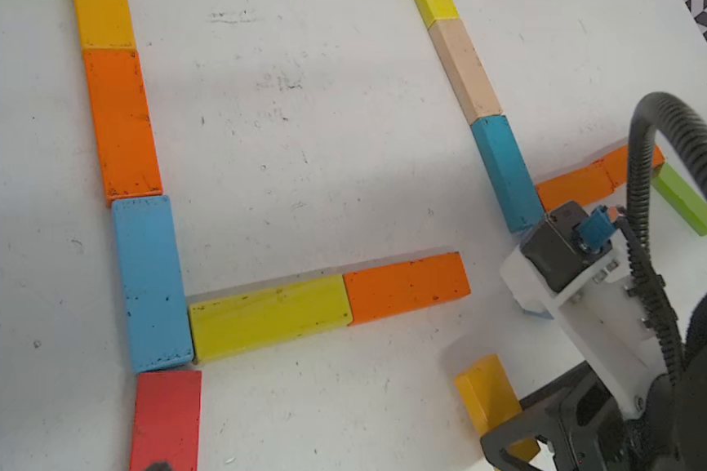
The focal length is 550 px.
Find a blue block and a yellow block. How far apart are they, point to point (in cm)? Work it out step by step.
Blue block: at (143, 218), depth ≈ 29.5 cm
Yellow block: at (241, 323), depth ≈ 29.9 cm
Offset in the image plane ≈ 7.5 cm
Depth offset = 29.9 - 29.5 = 0.4 cm
Total distance = sqrt(offset in the image plane^2 + depth offset^2) = sqrt(7.5^2 + 0.4^2) = 7.5 cm
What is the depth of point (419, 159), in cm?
41.5
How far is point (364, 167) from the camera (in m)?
0.391
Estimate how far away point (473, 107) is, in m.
0.443
